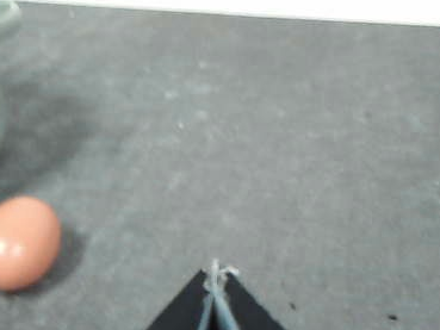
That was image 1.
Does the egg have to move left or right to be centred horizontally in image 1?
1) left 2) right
2
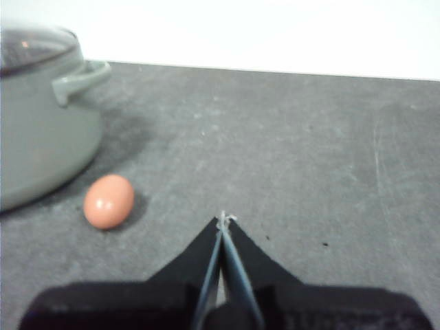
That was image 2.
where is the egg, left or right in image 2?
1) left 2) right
1
